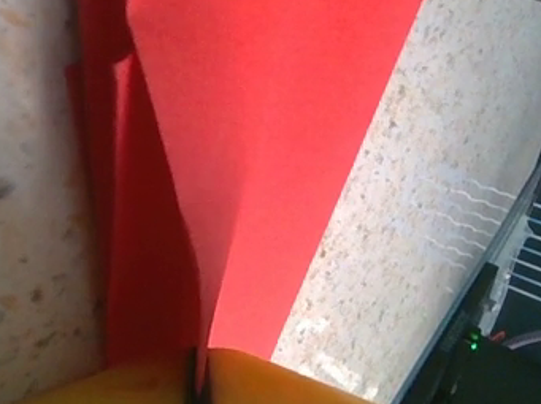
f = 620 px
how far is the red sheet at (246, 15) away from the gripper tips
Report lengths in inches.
2.1

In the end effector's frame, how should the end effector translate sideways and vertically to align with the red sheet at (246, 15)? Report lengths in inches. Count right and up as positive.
0.2, 2.1

